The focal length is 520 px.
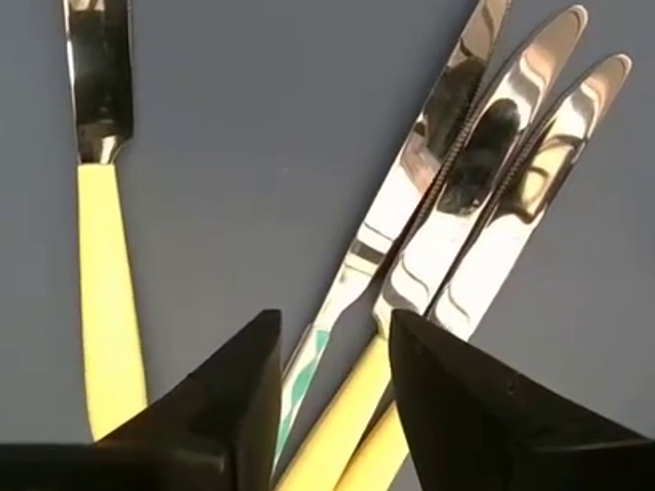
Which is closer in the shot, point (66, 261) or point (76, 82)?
point (76, 82)

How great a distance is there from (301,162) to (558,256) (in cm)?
8.1

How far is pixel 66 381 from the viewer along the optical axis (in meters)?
0.183

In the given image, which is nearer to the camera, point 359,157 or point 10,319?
point 359,157

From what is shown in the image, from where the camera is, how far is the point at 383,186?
149 mm

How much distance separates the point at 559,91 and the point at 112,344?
14.9cm

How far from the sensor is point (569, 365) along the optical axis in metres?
0.176

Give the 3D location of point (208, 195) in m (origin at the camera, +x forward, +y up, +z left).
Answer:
(0.154, 0.015, 0.035)

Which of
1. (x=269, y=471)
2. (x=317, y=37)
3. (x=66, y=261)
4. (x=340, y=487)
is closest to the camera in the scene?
(x=269, y=471)

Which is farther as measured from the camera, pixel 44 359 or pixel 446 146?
pixel 44 359

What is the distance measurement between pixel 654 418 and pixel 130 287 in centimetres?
18.1

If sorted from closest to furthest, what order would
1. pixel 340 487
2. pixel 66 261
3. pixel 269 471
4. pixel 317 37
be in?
pixel 269 471
pixel 317 37
pixel 66 261
pixel 340 487

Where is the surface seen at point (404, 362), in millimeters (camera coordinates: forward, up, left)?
(97, -22, -14)

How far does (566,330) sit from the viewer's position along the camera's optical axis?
6.71 inches

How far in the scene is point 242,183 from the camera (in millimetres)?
152

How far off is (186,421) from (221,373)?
1.4 centimetres

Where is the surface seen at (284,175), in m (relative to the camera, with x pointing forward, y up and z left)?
(0.151, 0.020, 0.013)

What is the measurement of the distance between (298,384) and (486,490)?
11.3 centimetres

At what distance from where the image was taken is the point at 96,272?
0.153 meters

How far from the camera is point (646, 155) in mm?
148

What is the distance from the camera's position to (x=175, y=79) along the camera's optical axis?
0.140m

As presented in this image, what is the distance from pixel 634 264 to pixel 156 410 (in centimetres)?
15.0

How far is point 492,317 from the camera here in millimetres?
168
